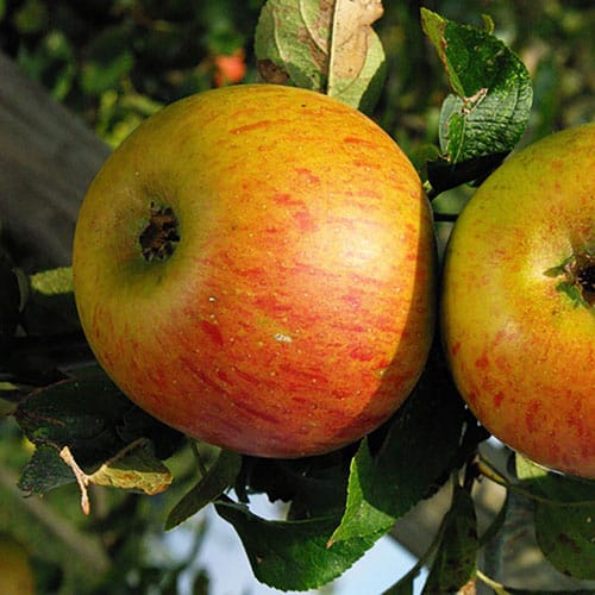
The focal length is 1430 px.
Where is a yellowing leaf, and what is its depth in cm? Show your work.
Pixel: (133, 471)
Opposite edges: (89, 475), (169, 471)
Apparent size = √((169 − 89)² + (475 − 471)²) = 80 px
Actual size ≈ 1.6 cm
Distance = focal length × actual size / apparent size = 1430 × 1.6 / 80 = 28.6 cm
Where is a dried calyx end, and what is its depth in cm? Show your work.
Pixel: (160, 233)
Opposite edges: (154, 260), (166, 206)
Apparent size = √((166 − 154)² + (260 − 206)²) = 55 px
Actual size ≈ 1.1 cm
Distance = focal length × actual size / apparent size = 1430 × 1.1 / 55 = 28.6 cm
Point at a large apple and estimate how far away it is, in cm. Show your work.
Pixel: (260, 270)
Opposite edges: (160, 113), (363, 434)
Apparent size = √((363 − 160)² + (434 − 113)²) = 380 px
Actual size ≈ 7.5 cm
Distance = focal length × actual size / apparent size = 1430 × 7.5 / 380 = 28.2 cm
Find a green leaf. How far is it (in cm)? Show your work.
Pixel: (405, 458)
Opposite edges: (339, 540), (453, 388)
Apparent size = √((453 − 339)² + (540 − 388)²) = 190 px
Actual size ≈ 4.2 cm
Distance = focal length × actual size / apparent size = 1430 × 4.2 / 190 = 31.6 cm
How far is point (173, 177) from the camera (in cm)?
28.7
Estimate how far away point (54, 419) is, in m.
0.314
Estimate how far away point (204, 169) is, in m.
0.283
